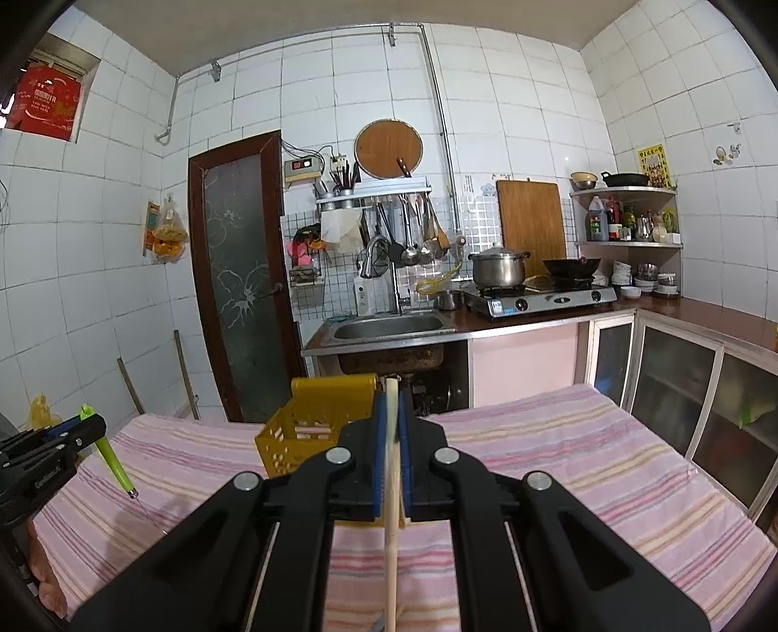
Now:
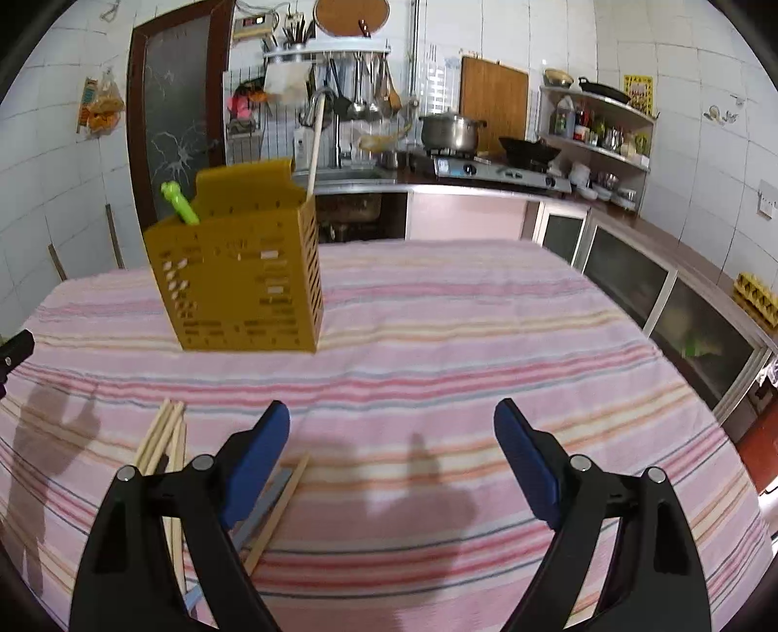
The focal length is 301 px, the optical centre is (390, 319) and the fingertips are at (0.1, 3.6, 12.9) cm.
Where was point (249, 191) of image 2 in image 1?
[340, 400]
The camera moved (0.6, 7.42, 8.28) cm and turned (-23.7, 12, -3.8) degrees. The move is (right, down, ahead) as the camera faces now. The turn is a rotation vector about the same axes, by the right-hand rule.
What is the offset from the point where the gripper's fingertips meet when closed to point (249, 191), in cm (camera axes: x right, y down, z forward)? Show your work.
Match in image 1: (340, 400)
Lens distortion: too large to triangulate
Depth ≈ 25.2 cm
Right of the camera ≈ -13.8 cm
Down from the camera ≈ -12.6 cm
From the fingertips = (right, down, depth) − fingertips = (-13.8, -12.6, 25.2) − (0.1, 3.6, 12.9) = (-13.9, -16.2, 12.3) cm
If I closed now, would that point be between the fingertips? no
